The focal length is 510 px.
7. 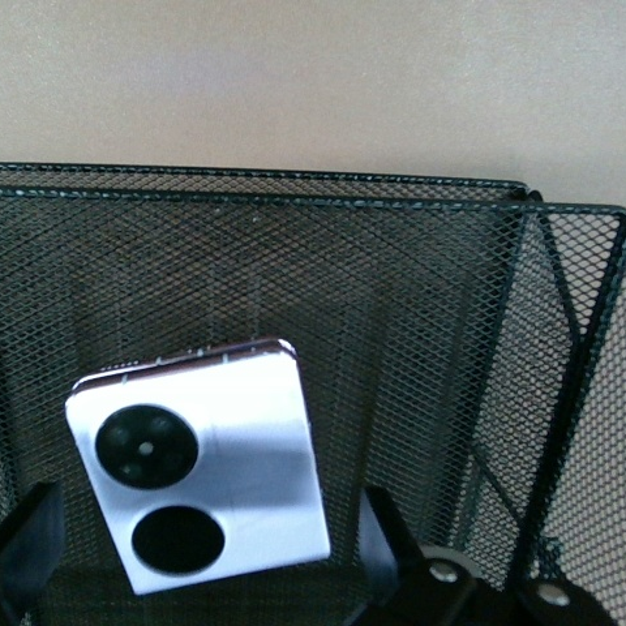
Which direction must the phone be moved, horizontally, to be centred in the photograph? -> Right.
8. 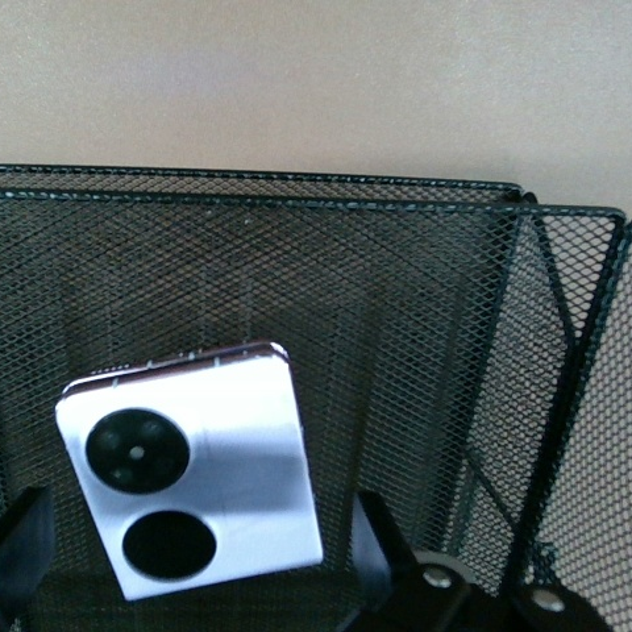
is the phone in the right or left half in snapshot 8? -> Left.
